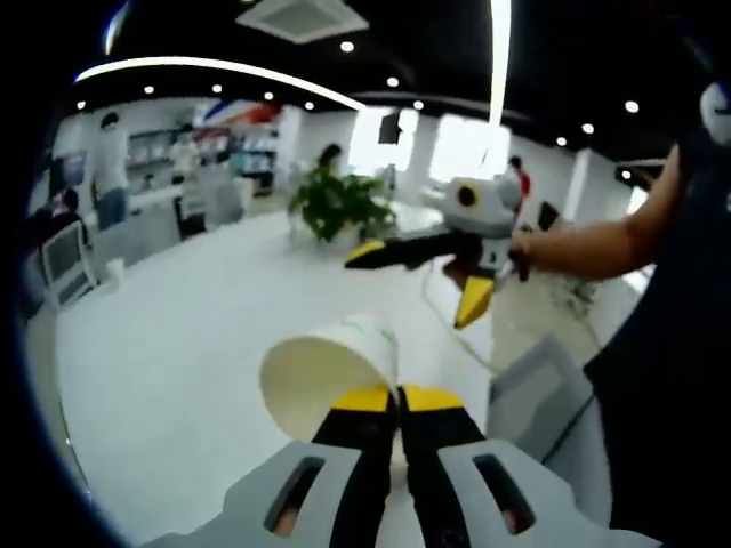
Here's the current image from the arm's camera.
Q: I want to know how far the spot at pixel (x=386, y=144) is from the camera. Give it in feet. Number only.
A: 7
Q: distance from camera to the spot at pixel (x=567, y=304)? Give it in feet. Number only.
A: 9
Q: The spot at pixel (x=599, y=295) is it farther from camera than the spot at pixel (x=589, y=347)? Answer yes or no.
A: yes
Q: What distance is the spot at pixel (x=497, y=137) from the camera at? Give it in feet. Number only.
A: 14
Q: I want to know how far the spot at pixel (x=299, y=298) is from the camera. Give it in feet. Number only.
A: 2
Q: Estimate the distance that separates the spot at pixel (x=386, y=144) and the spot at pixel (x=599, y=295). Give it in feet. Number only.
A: 10
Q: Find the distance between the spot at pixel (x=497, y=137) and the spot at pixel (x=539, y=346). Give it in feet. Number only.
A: 18
